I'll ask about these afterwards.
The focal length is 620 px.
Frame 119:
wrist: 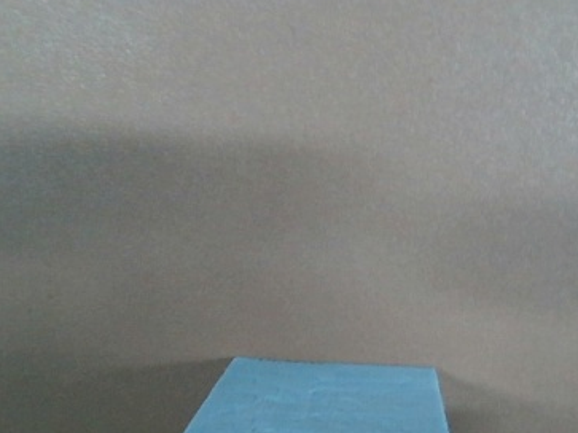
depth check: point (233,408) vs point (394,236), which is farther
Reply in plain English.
Point (394,236), by depth.
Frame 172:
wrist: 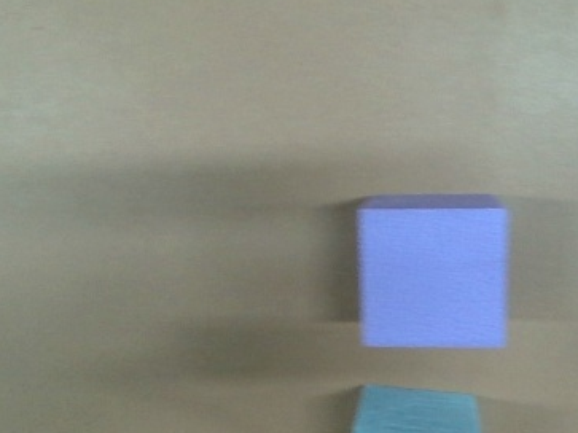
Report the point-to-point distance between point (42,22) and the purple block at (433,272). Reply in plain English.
Estimated: 23.4 cm.
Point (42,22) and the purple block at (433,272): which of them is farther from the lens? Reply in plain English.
Probably point (42,22).
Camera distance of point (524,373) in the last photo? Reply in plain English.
Roughly 30.5 cm.
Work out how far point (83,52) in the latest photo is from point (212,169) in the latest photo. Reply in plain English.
Roughly 8.7 cm.
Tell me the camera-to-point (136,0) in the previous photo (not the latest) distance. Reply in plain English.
Looks like 16.7 cm.
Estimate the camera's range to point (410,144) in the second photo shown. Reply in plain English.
That's 30.0 cm.
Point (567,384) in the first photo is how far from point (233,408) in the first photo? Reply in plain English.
It comes to 9.6 cm.
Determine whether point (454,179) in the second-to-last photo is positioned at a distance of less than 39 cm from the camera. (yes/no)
yes
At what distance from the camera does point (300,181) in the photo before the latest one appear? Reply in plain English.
It's 17.0 cm away.
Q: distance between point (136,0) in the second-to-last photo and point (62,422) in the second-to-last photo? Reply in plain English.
About 12.0 cm.
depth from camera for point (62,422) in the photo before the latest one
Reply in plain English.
It's roughly 18.4 cm from the lens.
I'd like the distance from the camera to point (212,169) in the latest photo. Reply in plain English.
Somewhere near 32.3 cm.
